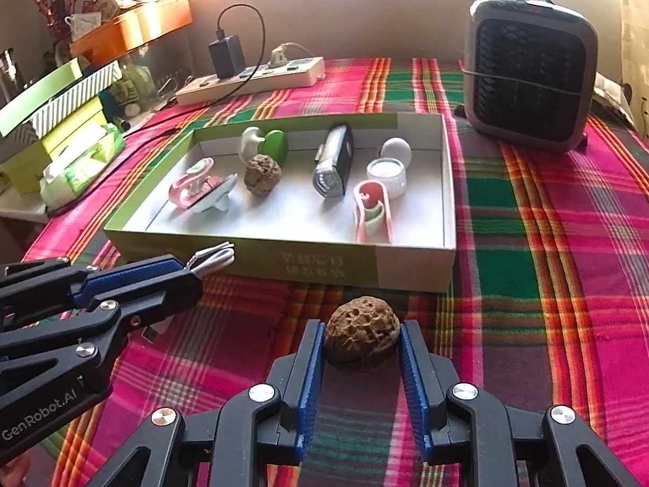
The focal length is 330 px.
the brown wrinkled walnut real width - 26 mm.
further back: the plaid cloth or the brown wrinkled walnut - The plaid cloth.
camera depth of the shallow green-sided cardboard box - 168 mm.
